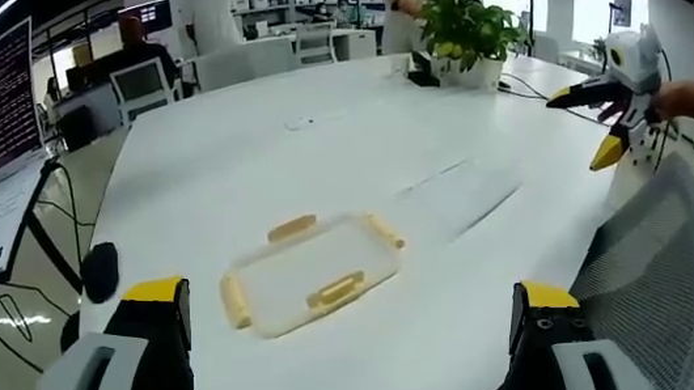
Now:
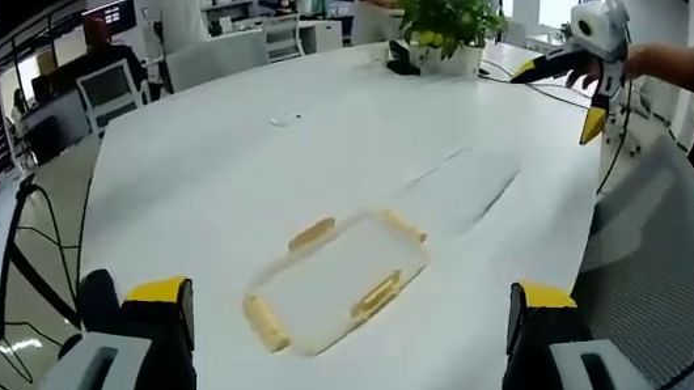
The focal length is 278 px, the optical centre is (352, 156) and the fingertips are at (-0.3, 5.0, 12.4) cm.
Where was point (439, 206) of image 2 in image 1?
[428, 214]
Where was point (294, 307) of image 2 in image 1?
[264, 292]
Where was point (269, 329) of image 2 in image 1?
[236, 307]
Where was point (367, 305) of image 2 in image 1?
[326, 298]
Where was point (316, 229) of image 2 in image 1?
[296, 224]
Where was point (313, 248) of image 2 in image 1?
[293, 241]
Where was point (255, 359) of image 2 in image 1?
[220, 333]
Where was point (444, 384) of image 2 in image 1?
[396, 384]
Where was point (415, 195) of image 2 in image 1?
[407, 202]
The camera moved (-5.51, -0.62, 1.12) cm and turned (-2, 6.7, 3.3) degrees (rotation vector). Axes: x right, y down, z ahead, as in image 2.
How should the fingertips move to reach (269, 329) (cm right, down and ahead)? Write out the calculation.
Match in image 1: (236, 307)
Lens distortion: too large to triangulate
Estimated depth ≈ 20.9 cm
Right of the camera ≈ -7.6 cm
Down from the camera ≈ 15.8 cm
From the fingertips = (right, down, depth) - fingertips = (-7.6, 15.8, 20.9) - (-0.3, 5.0, 12.4) = (-7.3, 10.8, 8.5) cm
If I closed now, would that point be between the fingertips? no
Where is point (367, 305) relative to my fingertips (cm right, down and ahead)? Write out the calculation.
Match in image 1: (326, 298)
Lens distortion: large, but it mostly cancels out here
Corrected for the turn = (326, 298) rotated by (2, -6.7, -3.3) degrees = (301, 290)
Parallax in x = 301 - 367 = -66 px
Pixels from centre = 301 - 352 = -51 px
Depth = (focal length × move right - pixels from centre × move ahead) / parallax = (278 × (-5.51) - (-51) × 1.12) / (-66) = (-1531.78 - (-57.12)) / (-66) = -1474.66 / (-66) = 22.3 cm
Right of the camera ≈ 1.3 cm
Down from the camera ≈ 13.4 cm
From the fingertips = (right, down, depth) - fingertips = (1.3, 13.4, 22.3) - (-0.3, 5.0, 12.4) = (1.6, 8.4, 9.9) cm
If I closed now, would that point be between the fingertips? no
